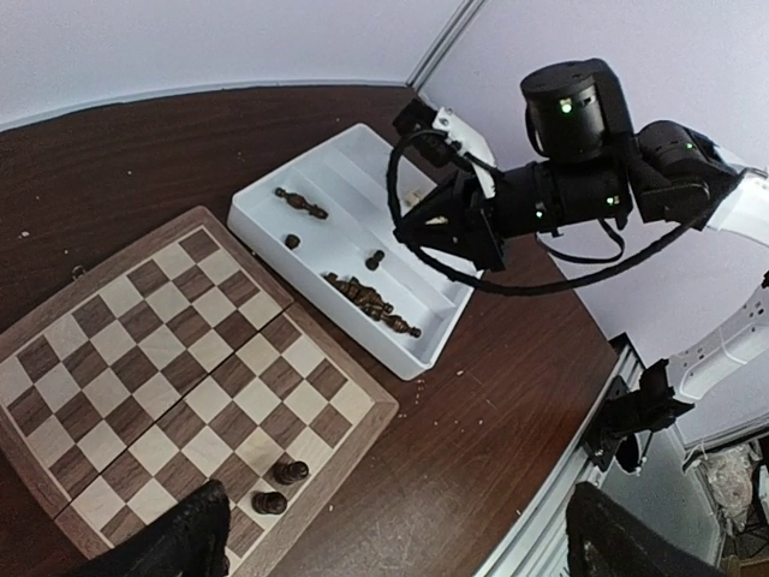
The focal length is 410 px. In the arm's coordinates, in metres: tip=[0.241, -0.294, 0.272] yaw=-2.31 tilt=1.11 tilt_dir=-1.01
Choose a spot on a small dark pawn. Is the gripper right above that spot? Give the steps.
Small dark pawn: at (268, 504)
Going straight down, the gripper lands at: (250, 527)
Error right in the image ≈ 0.003 m
Error up in the image ≈ 0.016 m
Image right, in the arm's axes = (cos(yaw), sin(yaw)) = (cos(-2.31), sin(-2.31)) = (-0.674, -0.739)
Image up, in the arm's axes = (-sin(yaw), cos(yaw)) = (0.739, -0.674)
Move = error right × image right + error up × image up = 0.003 × (-0.674, -0.739) + 0.016 × (0.739, -0.674) = (0.010, -0.013) m
New position = tip + move = (0.241, -0.294) + (0.010, -0.013) = (0.251, -0.307) m
Distance to move = √(0.010² + (-0.013)²) = 0.016 m
Lined up (within 0.02 m)? 0.016 < 0.02, so yes
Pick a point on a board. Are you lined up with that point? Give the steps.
Board: at (172, 373)
Going straight down, the gripper lands at: (250, 527)
Error right in the image ≈ -0.083 m
Error up in the image ≈ 0.107 m
Image right, in the arm's axes = (cos(yaw), sin(yaw)) = (cos(-2.31), sin(-2.31)) = (-0.674, -0.739)
Image up, in the arm's axes = (-sin(yaw), cos(yaw)) = (0.739, -0.674)
Move = error right × image right + error up × image up = -0.083 × (-0.674, -0.739) + 0.107 × (0.739, -0.674) = (0.135, -0.011) m
New position = tip + move = (0.241, -0.294) + (0.135, -0.011) = (0.376, -0.305) m
Distance to move = √(0.135² + (-0.011)²) = 0.135 m
Lined up (within 0.02 m)? 0.135 ≥ 0.02, so no
